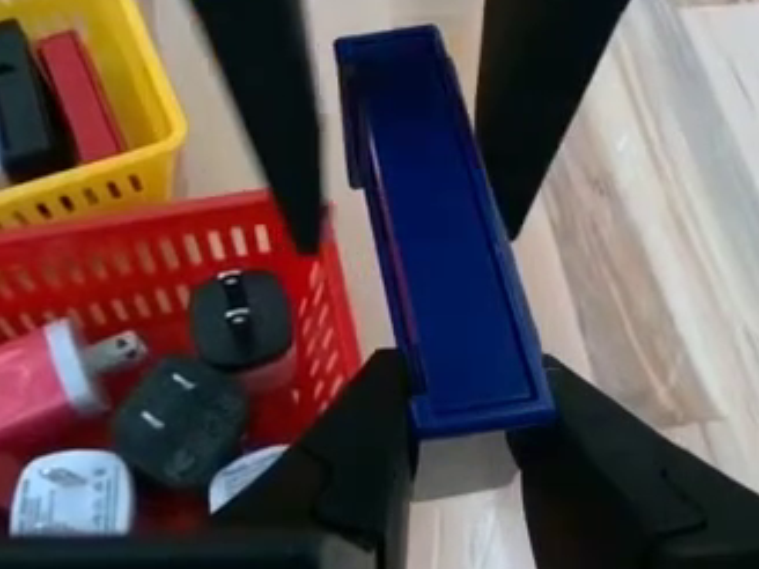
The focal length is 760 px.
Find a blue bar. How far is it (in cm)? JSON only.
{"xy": [452, 285], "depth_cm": 9.0}
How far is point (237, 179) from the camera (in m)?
0.287
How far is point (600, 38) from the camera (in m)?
0.092
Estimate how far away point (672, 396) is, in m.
0.259
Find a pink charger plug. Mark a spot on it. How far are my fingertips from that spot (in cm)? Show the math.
Where the fingertips would meet: at (468, 385), depth ≈ 10.9 cm
Pink charger plug: at (26, 387), depth ≈ 21.5 cm
Forward = object depth - fingertip depth = 21.5 - 10.9 = 10.6 cm
Right of the fingertips ≈ -11.6 cm
Down from the fingertips ≈ 1.9 cm
Straight-line distance = √(forward² + right² + down²) = √(10.6² + (-11.6)² + 1.9²) = 15.8 cm
